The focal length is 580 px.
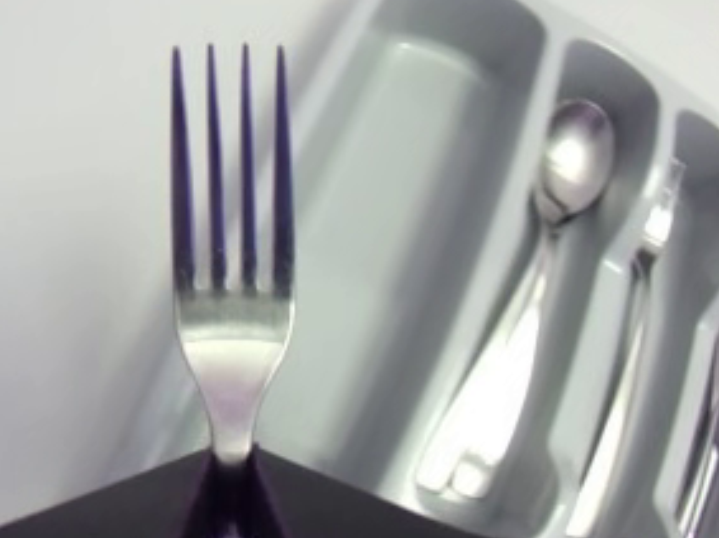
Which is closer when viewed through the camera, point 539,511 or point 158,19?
point 539,511

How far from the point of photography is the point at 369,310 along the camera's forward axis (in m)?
0.25

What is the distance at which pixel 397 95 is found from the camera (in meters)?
0.28

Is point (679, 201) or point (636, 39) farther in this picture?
point (636, 39)

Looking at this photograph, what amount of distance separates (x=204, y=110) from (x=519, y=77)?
0.15 meters

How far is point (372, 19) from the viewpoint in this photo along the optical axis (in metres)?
0.23

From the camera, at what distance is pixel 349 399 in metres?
0.23

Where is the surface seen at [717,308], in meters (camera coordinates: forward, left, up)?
(0.247, -0.180, -0.015)

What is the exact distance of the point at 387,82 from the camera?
0.28 meters

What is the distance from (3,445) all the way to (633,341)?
0.958 ft

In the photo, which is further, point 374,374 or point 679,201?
point 679,201

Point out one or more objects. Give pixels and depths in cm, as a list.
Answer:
- steel fork (235, 343): 9.8 cm
- organizer (438, 90): 29.0 cm
- spoon (565, 150): 26.6 cm

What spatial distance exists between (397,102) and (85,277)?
172 mm

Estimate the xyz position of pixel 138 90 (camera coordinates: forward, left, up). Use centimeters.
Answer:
(26.4, 10.6, 9.2)

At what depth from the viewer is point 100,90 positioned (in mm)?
260

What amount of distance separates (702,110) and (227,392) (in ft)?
0.91

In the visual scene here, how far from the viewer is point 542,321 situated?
25.7 cm

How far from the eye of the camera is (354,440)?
0.23 metres
